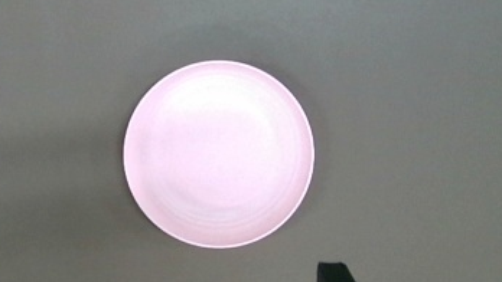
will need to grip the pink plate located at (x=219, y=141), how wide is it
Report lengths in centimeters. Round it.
20 cm
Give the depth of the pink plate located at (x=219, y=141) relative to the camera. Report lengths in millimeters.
590 mm
